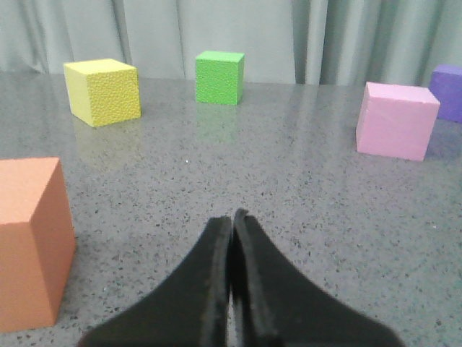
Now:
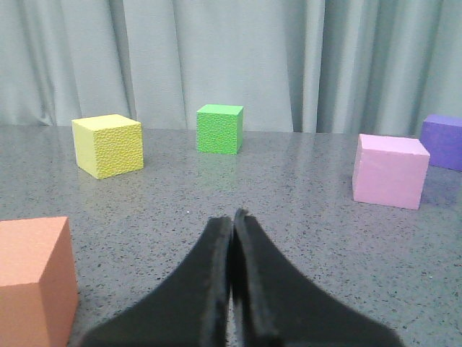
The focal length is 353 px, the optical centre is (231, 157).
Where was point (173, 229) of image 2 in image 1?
[172, 178]
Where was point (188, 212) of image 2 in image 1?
[187, 161]
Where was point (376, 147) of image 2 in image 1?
[384, 96]
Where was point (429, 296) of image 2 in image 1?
[432, 245]
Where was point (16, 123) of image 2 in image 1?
[7, 70]
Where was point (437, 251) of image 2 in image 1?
[442, 202]
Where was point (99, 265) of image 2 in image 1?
[96, 212]
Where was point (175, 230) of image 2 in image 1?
[174, 178]
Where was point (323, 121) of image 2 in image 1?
[327, 72]
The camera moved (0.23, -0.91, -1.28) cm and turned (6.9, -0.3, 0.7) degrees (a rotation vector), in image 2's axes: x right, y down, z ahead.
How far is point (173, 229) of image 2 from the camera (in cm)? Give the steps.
Match in image 1: (172, 178)
Lens distortion: small
With the camera's turn undone = (172, 178) rotated by (-6.9, 0.3, -0.7) degrees = (174, 222)
Shift in y = 222 - 229 = -7 px, too small to triangulate
Estimated depth ≈ 31.5 cm
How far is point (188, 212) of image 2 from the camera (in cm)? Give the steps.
Match in image 1: (187, 161)
Lens distortion: small
With the camera's turn undone = (187, 161) rotated by (-6.9, 0.3, -0.7) degrees = (189, 204)
Shift in y = 204 - 212 = -8 px, too small to triangulate
Estimated depth ≈ 34.6 cm
